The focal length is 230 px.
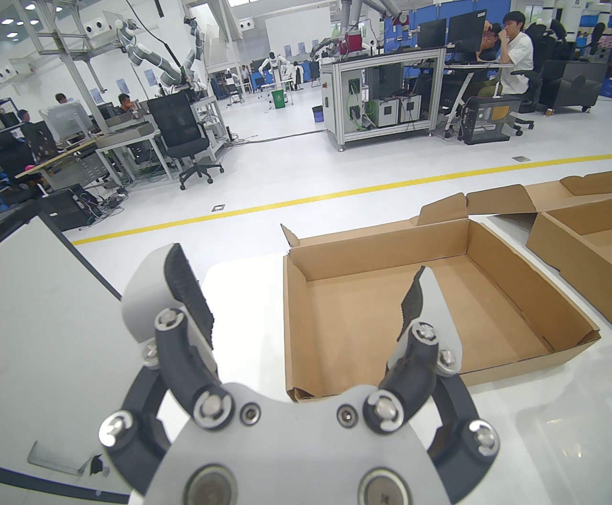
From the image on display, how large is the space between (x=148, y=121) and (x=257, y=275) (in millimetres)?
3762

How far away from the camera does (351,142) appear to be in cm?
308.1

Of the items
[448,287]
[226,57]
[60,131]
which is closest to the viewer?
[448,287]

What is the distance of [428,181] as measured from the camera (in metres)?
2.014

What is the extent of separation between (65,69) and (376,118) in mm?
4933

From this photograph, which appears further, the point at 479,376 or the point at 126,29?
the point at 126,29

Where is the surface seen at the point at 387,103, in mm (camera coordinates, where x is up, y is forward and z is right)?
(1769, 2579, 1044)

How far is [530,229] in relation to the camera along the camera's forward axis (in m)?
0.409

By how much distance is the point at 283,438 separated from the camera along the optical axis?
5.1 cm

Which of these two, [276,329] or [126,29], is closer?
[276,329]

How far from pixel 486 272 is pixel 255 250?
151.1 centimetres

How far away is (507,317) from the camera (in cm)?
29.3

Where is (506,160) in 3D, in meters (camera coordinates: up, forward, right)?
(0.923, 2.090, 2.027)

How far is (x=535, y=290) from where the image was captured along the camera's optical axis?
0.268m

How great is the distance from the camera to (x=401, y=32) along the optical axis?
270.9 centimetres

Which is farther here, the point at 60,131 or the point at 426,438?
the point at 60,131

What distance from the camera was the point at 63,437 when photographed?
35.4 centimetres

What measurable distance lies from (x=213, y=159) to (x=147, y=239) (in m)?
1.647

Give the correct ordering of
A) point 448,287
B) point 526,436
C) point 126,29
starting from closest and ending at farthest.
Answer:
point 526,436 → point 448,287 → point 126,29

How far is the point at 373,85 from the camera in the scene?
2.786 metres

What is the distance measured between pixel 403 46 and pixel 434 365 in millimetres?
3936

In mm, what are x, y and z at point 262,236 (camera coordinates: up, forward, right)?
(147, 1831, -286)

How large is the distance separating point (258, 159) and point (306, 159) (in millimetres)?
764
